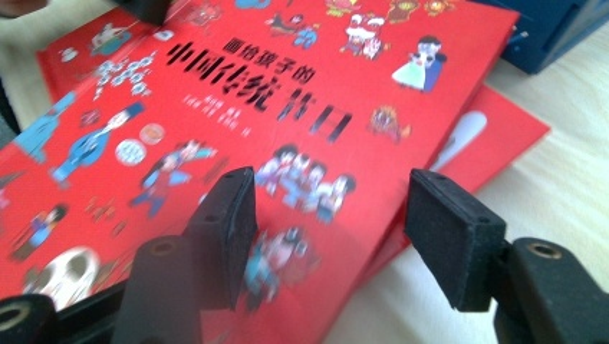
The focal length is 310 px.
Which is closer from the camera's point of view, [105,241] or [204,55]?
[105,241]

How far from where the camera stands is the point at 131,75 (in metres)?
0.161

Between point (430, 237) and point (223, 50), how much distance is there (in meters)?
0.134

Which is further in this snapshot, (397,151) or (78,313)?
(397,151)

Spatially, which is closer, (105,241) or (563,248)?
(563,248)

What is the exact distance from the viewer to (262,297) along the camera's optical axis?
0.087 m

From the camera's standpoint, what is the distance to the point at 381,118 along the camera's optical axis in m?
0.111

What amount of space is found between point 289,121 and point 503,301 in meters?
0.086

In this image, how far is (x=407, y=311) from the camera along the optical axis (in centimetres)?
12.6

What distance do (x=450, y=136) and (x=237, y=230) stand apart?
85 mm

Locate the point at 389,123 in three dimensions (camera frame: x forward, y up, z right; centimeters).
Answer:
(10.9, 1.7, 3.0)

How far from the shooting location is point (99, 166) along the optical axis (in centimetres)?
12.3

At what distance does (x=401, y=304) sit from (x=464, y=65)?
9.9 centimetres

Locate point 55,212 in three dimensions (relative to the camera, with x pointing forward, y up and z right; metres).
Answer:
(0.112, -0.015, -0.090)

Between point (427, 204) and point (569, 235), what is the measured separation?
93mm

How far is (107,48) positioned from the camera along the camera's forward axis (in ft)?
0.608

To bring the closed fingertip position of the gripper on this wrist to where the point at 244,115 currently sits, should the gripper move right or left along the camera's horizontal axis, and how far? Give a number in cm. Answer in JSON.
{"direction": "left", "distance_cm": 3.3}

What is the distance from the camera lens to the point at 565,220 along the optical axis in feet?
0.434

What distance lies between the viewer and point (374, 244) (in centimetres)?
8.9

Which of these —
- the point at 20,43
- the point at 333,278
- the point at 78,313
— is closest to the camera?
the point at 78,313

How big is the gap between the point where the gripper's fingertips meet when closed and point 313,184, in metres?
0.014

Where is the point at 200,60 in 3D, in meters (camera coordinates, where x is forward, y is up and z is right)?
(0.158, 0.057, -0.052)

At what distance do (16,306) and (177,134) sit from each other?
0.278ft

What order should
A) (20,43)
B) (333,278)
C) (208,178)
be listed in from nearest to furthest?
(333,278) < (208,178) < (20,43)

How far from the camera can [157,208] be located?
4.10 inches

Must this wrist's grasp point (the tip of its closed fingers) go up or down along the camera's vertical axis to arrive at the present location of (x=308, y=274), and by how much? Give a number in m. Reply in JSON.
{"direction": "down", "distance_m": 0.021}

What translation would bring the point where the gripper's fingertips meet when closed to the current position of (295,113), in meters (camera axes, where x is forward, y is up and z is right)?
(0.009, 0.031, -0.012)
